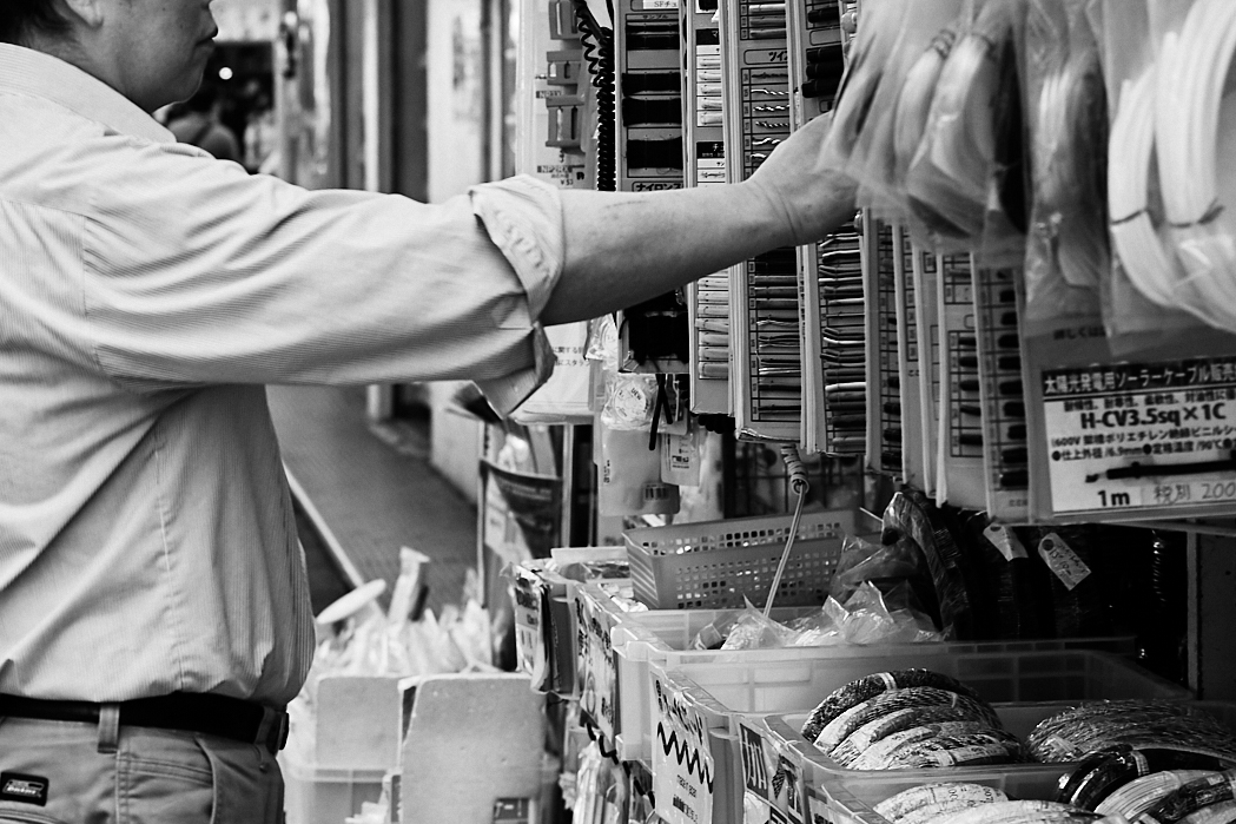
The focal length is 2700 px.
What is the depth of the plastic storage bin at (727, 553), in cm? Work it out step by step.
Edges: (625, 542), (854, 532)
True size ~ 31.5 cm
Size in the image = sqrt((854 - 625)**2 + (542 - 532)**2) = 229 px
Depth = focal length * true size / size in the image = 2700 * 31.5 / 229 = 371.4 cm
